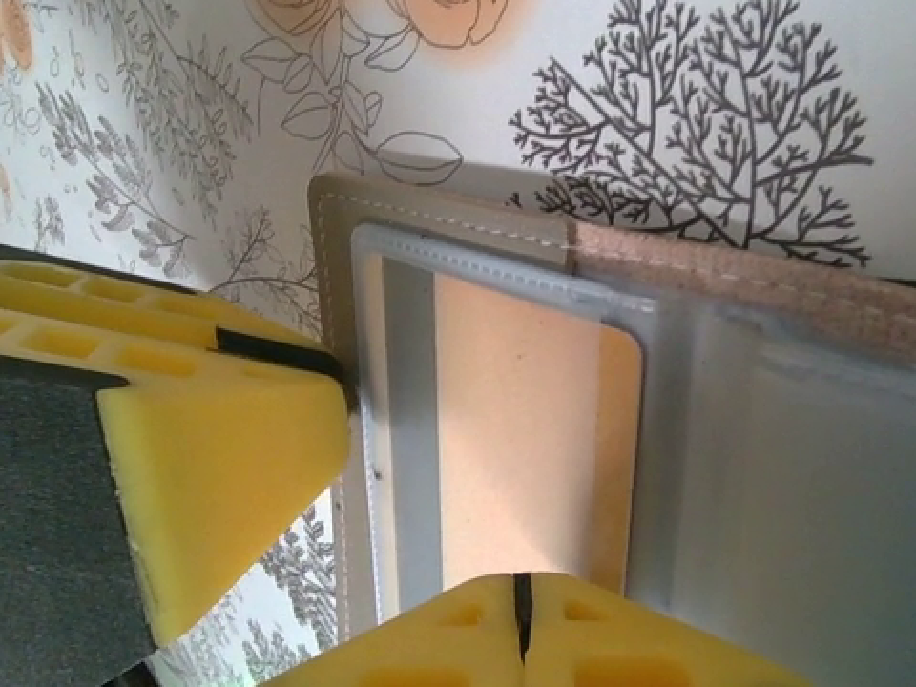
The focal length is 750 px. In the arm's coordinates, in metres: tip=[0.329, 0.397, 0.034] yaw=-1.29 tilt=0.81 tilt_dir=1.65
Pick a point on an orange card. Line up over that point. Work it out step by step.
Orange card: at (527, 424)
Spot straight below the gripper: (587, 568)
Offset right in the picture ~ -0.011 m
Offset up in the picture ~ 0.018 m
Picture right, in the arm's axes = (cos(yaw), sin(yaw)) = (cos(-1.29), sin(-1.29)) = (0.277, -0.961)
Picture up, in the arm's axes = (-sin(yaw), cos(yaw)) = (0.961, 0.277)
Move = offset right * picture right + offset up * picture up = -0.011 * (0.277, -0.961) + 0.018 * (0.961, 0.277) = (0.014, 0.016) m
New position = tip + move = (0.329, 0.397) + (0.014, 0.016) = (0.343, 0.413) m
Length of the move = sqrt(0.014**2 + 0.016**2) = 0.021 m
Lined up to begin with (within 0.02 m)? 0.021 >= 0.02, so no
